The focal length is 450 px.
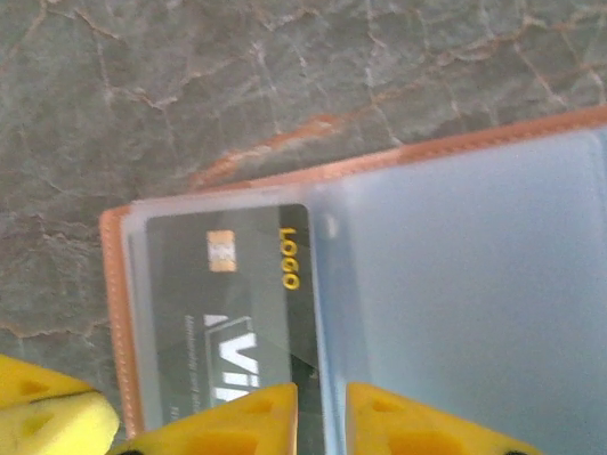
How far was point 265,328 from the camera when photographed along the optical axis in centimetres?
11.4

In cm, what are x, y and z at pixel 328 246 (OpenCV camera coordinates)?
(0.6, 0.5, 10.9)

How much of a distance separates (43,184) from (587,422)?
19.0cm

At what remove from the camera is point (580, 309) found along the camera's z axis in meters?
0.086

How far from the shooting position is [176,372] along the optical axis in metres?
0.129

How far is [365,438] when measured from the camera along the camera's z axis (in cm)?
6.7

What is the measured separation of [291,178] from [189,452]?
76 millimetres

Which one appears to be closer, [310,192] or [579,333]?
[579,333]

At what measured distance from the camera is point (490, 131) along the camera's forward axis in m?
0.100

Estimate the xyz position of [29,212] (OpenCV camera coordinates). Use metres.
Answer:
(-0.109, -0.006, 0.181)

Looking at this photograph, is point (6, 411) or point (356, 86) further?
point (356, 86)

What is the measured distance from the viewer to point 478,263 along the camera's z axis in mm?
95

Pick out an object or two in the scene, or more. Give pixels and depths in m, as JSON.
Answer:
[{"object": "dark credit card", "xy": [215, 298], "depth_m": 0.121}]

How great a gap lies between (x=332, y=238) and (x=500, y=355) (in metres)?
0.046

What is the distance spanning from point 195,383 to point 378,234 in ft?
0.220

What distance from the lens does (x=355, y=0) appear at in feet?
0.379

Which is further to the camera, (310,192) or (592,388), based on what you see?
(310,192)

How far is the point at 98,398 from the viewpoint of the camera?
4.08 inches
